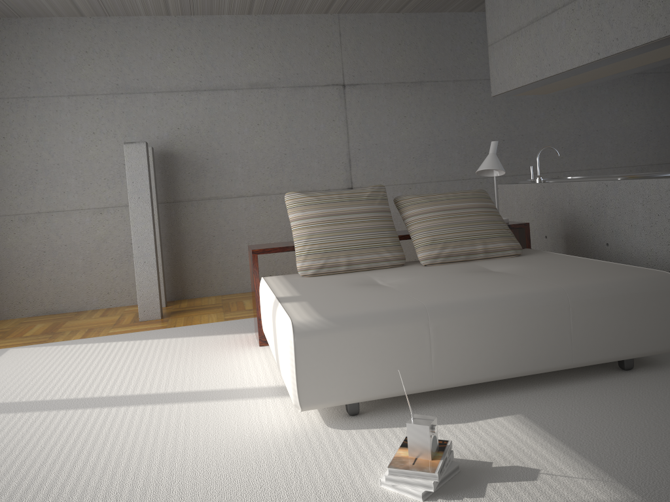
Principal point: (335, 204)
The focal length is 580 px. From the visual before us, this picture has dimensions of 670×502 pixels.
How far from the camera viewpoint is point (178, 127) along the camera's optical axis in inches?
252

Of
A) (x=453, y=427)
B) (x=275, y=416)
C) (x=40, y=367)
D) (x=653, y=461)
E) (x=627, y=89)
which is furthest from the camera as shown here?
(x=627, y=89)

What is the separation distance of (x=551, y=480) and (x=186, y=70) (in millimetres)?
5540

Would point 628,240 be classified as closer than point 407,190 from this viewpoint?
Yes

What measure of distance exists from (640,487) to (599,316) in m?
1.13

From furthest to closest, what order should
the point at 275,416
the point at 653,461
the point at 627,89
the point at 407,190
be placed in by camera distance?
the point at 627,89, the point at 407,190, the point at 275,416, the point at 653,461

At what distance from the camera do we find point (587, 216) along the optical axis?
4820 mm

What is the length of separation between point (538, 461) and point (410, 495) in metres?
0.56

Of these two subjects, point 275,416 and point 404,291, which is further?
point 404,291

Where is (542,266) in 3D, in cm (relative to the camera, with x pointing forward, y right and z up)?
(371, 133, -40)

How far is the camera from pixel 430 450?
2138mm

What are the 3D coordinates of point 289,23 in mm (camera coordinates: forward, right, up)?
(6654, -523, 2083)

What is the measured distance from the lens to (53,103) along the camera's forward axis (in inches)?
241

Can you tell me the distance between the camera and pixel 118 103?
20.6 feet

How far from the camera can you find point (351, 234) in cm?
410

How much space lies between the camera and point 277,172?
665cm

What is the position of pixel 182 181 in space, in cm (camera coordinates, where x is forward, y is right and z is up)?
(643, -170, 26)

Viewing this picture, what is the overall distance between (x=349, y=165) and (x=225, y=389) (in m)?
3.88

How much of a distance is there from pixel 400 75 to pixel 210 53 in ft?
7.33

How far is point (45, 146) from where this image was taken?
6119 millimetres

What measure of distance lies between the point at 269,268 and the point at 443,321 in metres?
4.02

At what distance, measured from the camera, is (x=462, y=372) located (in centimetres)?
287

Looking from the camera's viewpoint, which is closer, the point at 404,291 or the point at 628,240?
the point at 404,291
